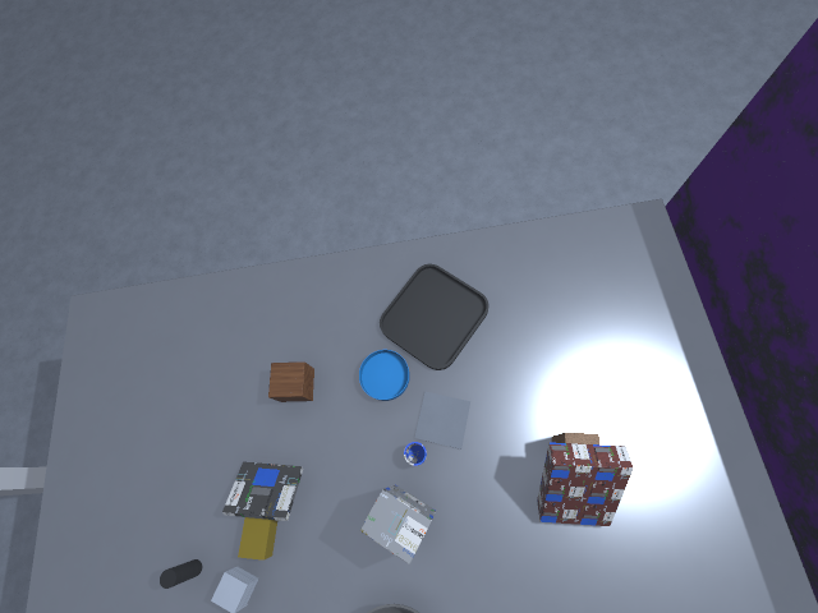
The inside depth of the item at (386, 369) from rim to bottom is 1.7 centimeters.
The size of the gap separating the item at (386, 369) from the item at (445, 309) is 1.4 centimeters.
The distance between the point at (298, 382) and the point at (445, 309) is 28.8 centimeters.
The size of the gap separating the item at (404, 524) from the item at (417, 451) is 4.1 centimeters.
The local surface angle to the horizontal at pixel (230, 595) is 0°.
